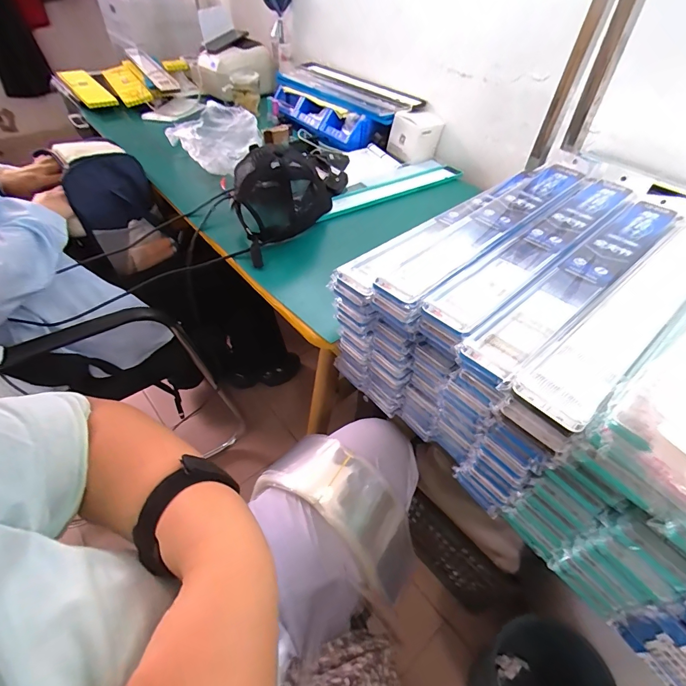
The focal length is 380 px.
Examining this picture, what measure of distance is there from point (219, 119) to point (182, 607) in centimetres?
95.9

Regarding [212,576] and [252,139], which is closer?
[212,576]

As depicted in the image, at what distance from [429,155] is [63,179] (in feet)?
2.952

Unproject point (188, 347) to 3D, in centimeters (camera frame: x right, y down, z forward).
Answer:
(-37.1, 1.0, 91.9)

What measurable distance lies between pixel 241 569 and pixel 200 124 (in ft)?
3.145

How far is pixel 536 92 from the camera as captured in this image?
0.786m

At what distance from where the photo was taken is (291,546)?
17.38 inches

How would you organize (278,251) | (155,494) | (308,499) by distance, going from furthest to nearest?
(278,251) > (308,499) > (155,494)

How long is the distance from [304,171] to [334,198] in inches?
3.39

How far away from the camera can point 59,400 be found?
0.998 feet

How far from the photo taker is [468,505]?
0.869 m

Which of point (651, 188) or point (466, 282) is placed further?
point (651, 188)

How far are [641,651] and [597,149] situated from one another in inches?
29.78

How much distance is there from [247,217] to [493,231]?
1.771 feet

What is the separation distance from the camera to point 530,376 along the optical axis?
31.4 centimetres

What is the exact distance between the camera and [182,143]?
3.348 ft

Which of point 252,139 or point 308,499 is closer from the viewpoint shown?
point 308,499

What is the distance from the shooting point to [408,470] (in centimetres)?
58.7

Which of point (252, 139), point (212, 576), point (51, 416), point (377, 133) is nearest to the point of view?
point (212, 576)

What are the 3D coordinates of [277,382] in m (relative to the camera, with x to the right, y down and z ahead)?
(-0.242, 0.144, 1.415)

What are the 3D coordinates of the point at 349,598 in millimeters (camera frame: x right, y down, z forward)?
(8, 306, 462)

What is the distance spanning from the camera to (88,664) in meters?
0.178

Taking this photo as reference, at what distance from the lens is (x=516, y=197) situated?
21.64 inches
